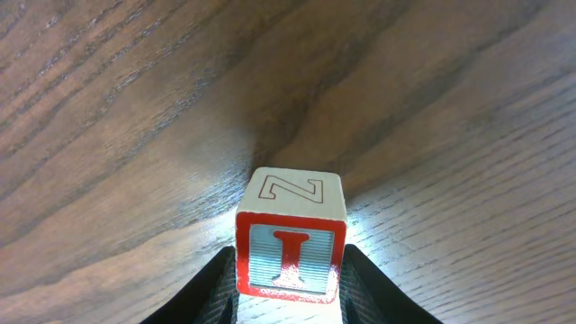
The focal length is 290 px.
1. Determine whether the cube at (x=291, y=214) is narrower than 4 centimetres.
Yes.
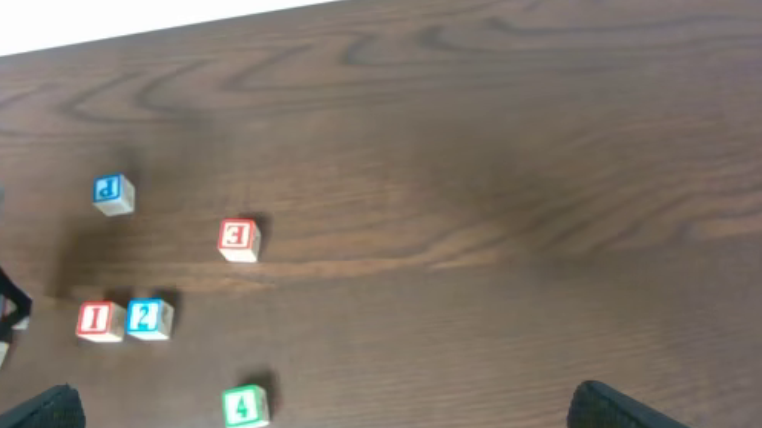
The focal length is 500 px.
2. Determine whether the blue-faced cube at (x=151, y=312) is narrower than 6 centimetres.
Yes.
